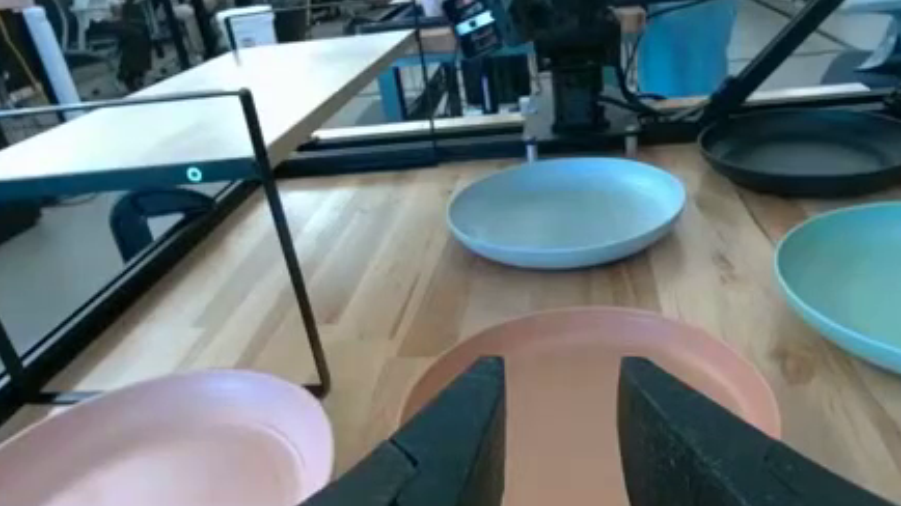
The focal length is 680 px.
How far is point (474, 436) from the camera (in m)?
0.075
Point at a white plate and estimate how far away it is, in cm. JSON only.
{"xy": [557, 214], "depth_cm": 59.4}
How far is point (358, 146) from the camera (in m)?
0.829
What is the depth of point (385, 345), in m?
0.446
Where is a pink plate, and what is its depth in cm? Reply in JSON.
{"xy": [198, 442], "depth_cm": 37.7}
